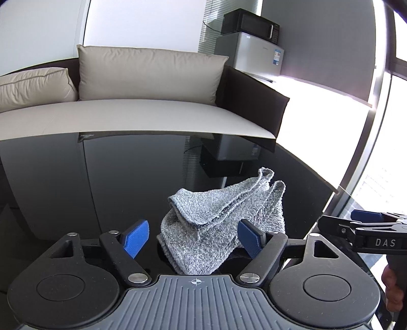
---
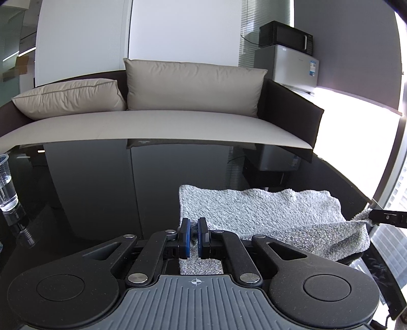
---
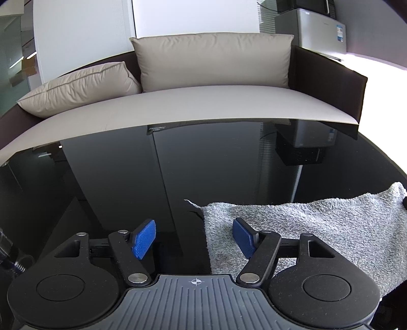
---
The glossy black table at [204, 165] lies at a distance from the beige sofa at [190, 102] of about 19.5 inches.
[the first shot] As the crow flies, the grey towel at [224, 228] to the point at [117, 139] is 13.6 inches.
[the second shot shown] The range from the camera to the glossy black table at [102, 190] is 13.1 inches.
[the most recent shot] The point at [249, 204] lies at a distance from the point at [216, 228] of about 2.1 inches.
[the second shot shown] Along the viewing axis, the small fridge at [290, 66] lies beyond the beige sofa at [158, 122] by 13.5 inches.
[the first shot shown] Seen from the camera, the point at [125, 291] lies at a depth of 2.1 inches.
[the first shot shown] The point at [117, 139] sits 16.6 inches from the camera.
